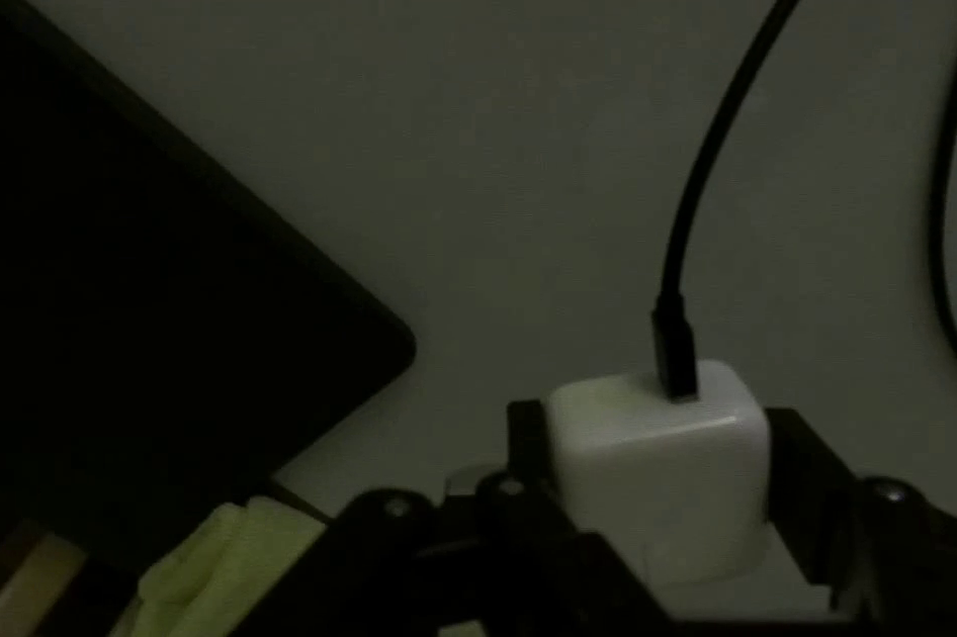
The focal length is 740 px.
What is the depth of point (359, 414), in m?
0.30
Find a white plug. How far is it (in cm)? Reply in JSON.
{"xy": [661, 461], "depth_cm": 15.0}
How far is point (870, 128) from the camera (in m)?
0.20
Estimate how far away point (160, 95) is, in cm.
22.9
